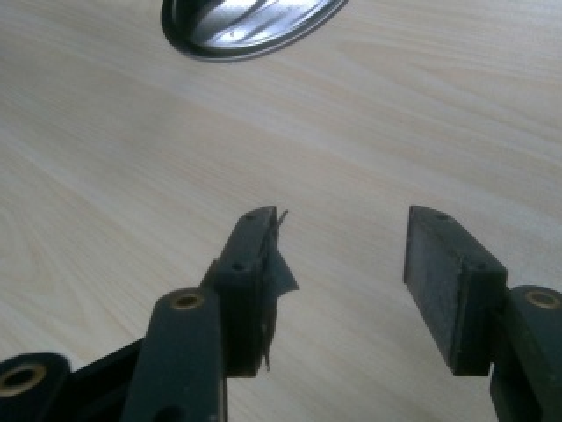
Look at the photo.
### What's the distance between the spot at (241, 46) and the spot at (241, 116) (millimetres)?
49

### Camera distance of the spot at (259, 25) (millimetres)?
231

### How far off is the spot at (352, 118) from whoever took this picture (millimetres)?
192

### Find the distance between the spot at (438, 208) and the spot at (352, 118). Use millimetres.
64

### What's the z-distance of the spot at (499, 167) from the camera (millimetres)?
158

### which one closer to camera, the spot at (241, 116) or the spot at (504, 194)?
spot at (504, 194)

### If I'm looking through this camera, how far away is the spot at (438, 208) (millimetres)?
160

### Distance of the spot at (241, 46) from the lens (millimetres)?
234

